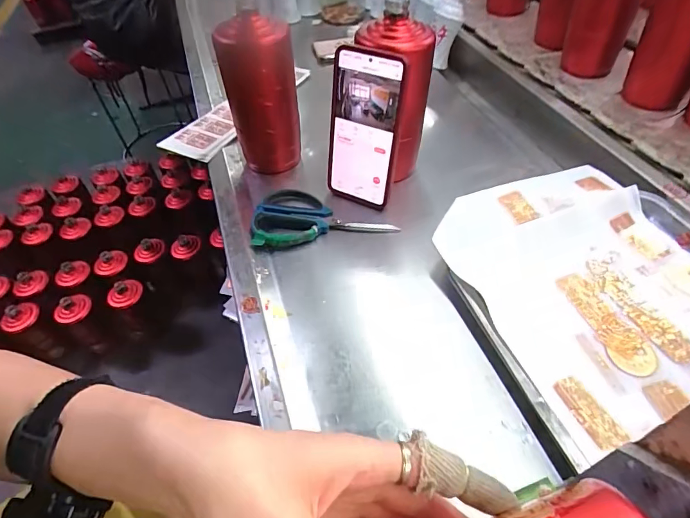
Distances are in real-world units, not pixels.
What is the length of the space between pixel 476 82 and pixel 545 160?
26.3 centimetres

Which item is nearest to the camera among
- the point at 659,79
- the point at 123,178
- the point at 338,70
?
the point at 338,70

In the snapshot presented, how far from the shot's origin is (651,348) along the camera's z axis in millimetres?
370

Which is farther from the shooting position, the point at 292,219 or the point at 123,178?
the point at 123,178

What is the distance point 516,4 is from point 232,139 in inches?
26.84

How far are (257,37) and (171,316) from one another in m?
0.92

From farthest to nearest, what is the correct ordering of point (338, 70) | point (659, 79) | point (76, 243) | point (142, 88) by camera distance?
point (142, 88)
point (76, 243)
point (659, 79)
point (338, 70)

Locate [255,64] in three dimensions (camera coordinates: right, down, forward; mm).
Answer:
(-96, -208, 455)

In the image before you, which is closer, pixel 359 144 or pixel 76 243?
pixel 359 144

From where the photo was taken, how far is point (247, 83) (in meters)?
0.47

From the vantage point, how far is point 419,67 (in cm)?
45.1

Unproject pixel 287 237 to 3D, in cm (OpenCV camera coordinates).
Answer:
(-6.4, -2.4, 47.2)

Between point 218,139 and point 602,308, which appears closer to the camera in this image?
point 602,308

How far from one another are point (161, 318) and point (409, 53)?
1015 mm

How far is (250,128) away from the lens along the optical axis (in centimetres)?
51.6

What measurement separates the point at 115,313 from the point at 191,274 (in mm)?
233

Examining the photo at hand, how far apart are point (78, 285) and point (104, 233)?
16.8 cm

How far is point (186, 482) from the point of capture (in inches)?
7.21

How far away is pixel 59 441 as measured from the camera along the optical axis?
0.23 m

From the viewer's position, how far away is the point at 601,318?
39.4 centimetres

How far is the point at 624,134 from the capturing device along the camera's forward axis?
0.56 meters

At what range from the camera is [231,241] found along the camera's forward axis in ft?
1.58

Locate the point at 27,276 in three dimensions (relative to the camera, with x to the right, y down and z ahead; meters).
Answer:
(-0.760, 0.042, 1.018)
